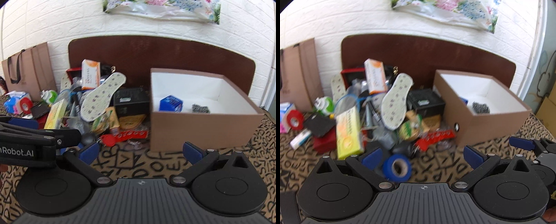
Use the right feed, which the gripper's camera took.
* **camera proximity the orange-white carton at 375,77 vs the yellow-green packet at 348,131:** The yellow-green packet
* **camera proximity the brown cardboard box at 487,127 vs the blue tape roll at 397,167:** The blue tape roll
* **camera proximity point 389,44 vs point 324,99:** Point 324,99
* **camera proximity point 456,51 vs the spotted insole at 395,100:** The spotted insole at 395,100
